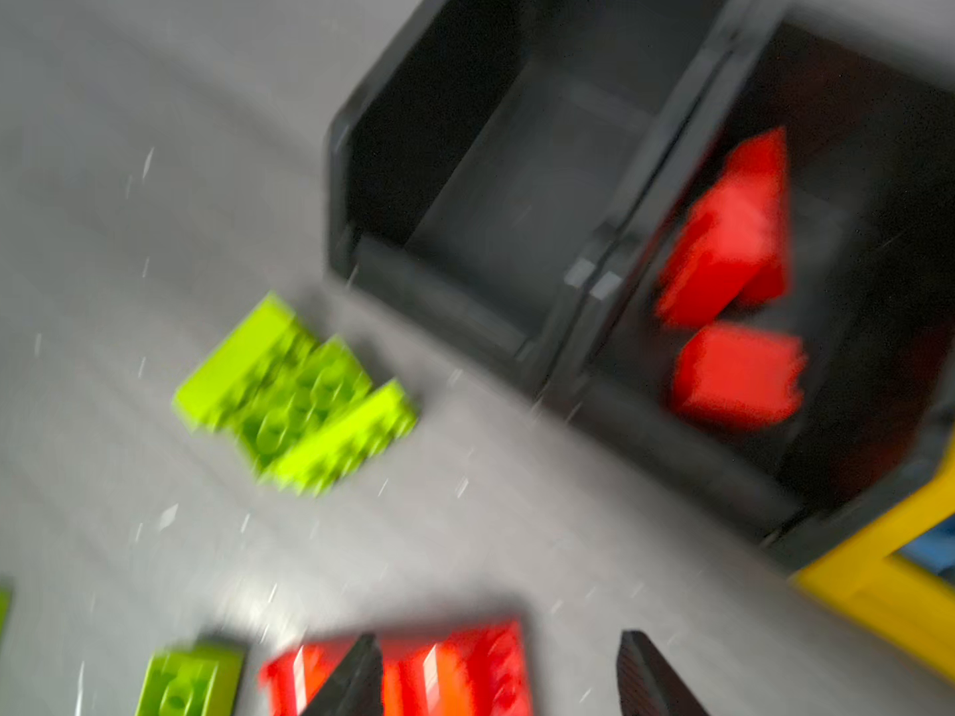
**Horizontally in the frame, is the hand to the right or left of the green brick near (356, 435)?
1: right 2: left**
1: right

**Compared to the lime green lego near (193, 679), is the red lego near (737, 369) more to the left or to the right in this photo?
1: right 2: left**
1: right

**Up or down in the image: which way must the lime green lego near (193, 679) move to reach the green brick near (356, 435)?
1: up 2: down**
1: up

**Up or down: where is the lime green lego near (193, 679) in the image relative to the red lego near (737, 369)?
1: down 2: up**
1: down

